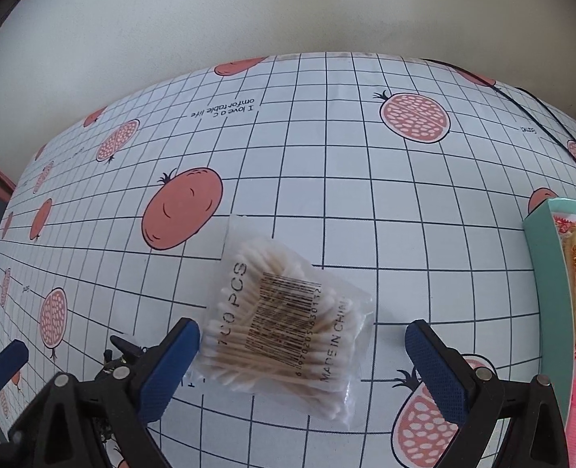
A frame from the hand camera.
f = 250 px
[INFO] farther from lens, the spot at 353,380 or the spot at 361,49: The spot at 361,49.
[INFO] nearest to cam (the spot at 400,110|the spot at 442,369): The spot at 442,369.
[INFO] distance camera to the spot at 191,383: 4.4 inches.
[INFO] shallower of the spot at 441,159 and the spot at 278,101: The spot at 441,159.
